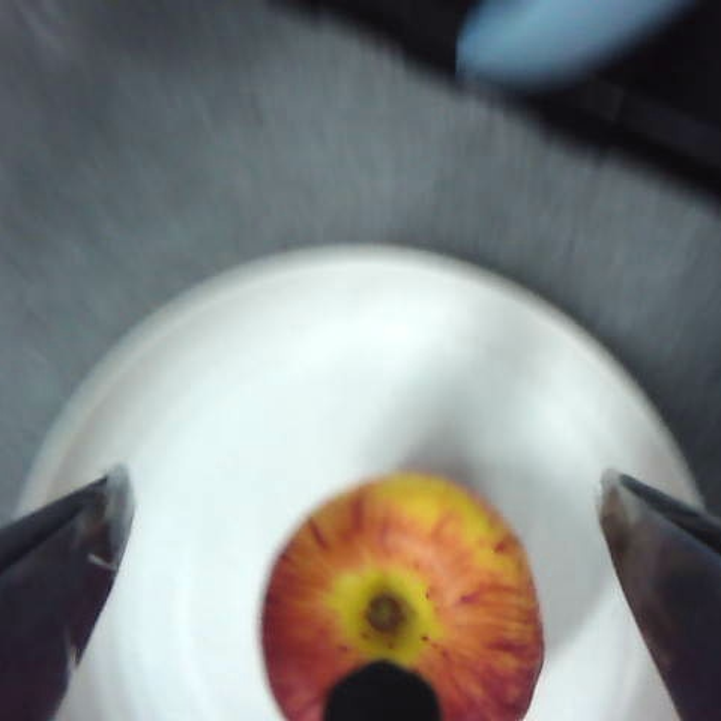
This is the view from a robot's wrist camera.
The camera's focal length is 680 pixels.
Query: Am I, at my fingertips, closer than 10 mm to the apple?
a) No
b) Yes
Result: a
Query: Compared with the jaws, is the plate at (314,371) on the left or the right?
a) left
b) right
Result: a
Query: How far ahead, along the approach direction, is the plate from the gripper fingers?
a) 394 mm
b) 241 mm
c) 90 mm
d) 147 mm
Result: c
